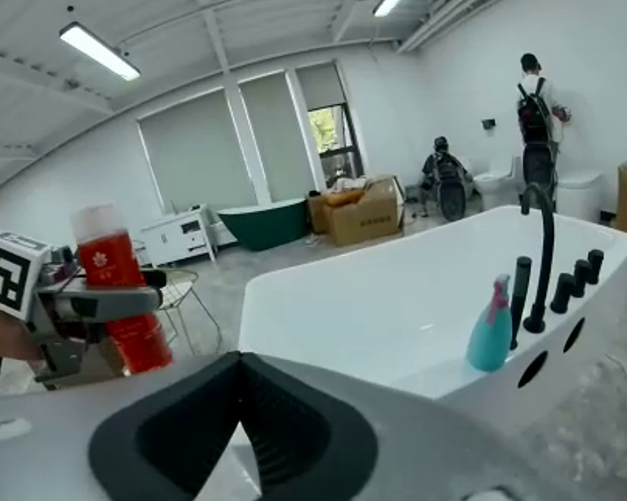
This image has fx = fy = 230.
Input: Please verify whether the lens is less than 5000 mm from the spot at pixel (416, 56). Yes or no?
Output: Yes.
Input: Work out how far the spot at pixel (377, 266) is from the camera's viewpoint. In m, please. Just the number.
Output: 0.96
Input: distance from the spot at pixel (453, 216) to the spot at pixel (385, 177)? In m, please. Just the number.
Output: 0.90
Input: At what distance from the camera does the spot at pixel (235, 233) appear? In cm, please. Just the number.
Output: 301
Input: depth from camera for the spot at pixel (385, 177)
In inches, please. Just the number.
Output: 100
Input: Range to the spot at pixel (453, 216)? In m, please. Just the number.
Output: 2.62
